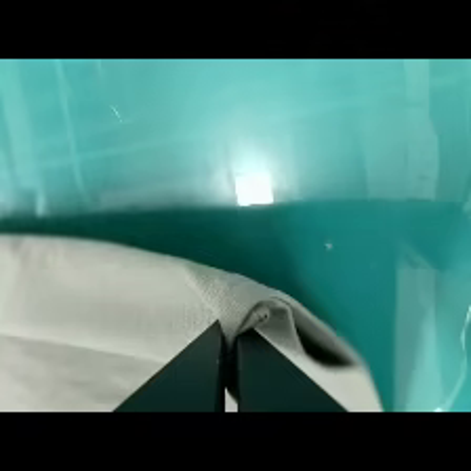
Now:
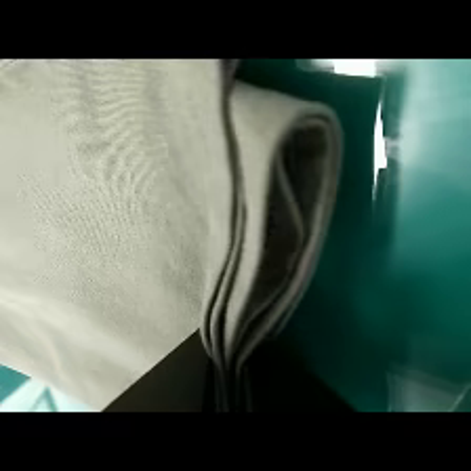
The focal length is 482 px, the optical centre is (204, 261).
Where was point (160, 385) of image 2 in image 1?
on the gripper
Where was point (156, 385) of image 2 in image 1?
on the gripper
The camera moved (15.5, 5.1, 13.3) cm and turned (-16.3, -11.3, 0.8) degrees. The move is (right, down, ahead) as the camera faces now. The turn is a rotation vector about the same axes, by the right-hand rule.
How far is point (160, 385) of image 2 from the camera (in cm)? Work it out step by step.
Match in image 1: it moves with the camera, so can't triangulate
Depth ≈ 11.6 cm
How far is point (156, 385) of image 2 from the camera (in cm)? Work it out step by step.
Match in image 1: it moves with the camera, so can't triangulate
Depth ≈ 11.6 cm
